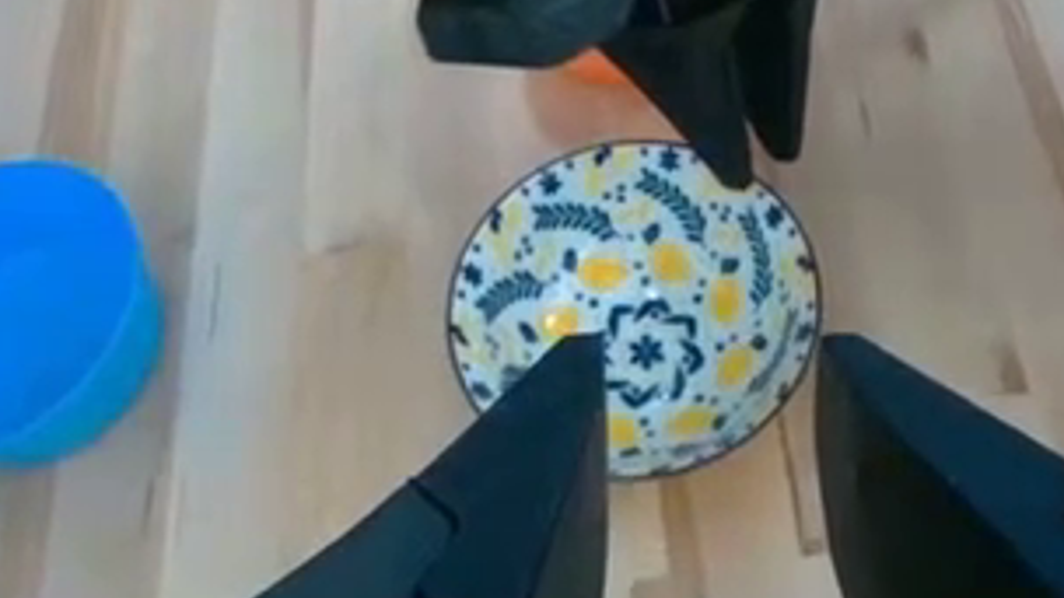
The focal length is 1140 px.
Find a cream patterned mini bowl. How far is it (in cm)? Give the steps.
Pixel: (621, 250)
Opposite edges: (480, 224), (792, 383)
Span in pixels = sqrt((792 - 480)^2 + (383 - 224)^2) = 350 px
Physical span: about 11.9 cm
Depth = focal length * physical span / span in pixels = 1140 * 11.9 / 350 = 38.8 cm
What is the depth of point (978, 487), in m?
0.073
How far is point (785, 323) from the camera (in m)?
0.374
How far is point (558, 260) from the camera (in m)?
0.411
